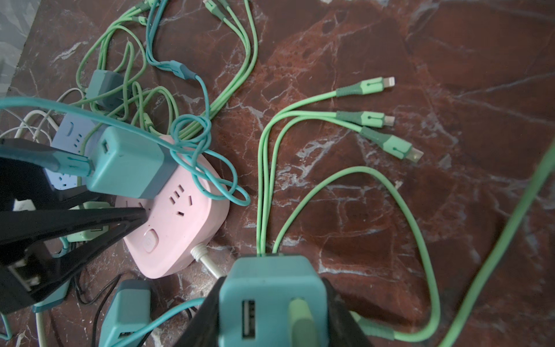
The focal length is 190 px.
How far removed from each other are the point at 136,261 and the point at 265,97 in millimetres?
176

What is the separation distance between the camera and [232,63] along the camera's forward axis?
20.1 cm

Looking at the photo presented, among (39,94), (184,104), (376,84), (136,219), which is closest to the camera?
(376,84)

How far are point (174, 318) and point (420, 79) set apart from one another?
272 millimetres

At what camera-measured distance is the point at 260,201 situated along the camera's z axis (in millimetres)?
163

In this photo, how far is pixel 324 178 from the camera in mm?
149

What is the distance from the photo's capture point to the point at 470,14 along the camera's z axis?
0.424 ft

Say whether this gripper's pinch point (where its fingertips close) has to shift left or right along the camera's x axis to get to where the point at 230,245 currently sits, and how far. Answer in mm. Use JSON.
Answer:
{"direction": "left", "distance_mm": 34}

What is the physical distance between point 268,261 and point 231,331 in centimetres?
2.9

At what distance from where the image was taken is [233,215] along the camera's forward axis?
17.4 centimetres

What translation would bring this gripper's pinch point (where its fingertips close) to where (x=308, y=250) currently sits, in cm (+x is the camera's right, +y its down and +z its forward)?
(2.9, 0.3, 5.2)

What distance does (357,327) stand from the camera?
0.207 ft

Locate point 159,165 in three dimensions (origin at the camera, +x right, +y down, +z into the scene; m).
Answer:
(-0.085, -0.006, 0.151)

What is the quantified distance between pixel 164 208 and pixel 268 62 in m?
0.154

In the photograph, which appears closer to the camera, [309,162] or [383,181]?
[383,181]

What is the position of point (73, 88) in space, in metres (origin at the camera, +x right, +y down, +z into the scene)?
(-0.321, -0.131, 0.319)

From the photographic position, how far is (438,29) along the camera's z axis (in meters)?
0.135

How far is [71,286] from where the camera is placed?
0.246m

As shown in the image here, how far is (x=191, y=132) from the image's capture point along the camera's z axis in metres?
0.202

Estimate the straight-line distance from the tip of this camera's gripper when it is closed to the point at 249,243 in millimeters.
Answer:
73

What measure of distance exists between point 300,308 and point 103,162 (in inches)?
5.62

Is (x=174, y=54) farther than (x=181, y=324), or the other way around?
(x=174, y=54)

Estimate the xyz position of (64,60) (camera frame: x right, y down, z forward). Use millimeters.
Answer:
(-371, -192, 353)

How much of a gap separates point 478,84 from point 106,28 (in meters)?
0.466

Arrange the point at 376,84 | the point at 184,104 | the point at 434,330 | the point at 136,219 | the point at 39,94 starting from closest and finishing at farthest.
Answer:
1. the point at 434,330
2. the point at 376,84
3. the point at 136,219
4. the point at 184,104
5. the point at 39,94

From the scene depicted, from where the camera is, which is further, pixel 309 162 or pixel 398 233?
pixel 309 162

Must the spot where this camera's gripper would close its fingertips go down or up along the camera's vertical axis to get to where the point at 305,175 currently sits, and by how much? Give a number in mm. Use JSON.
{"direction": "up", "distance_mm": 49}
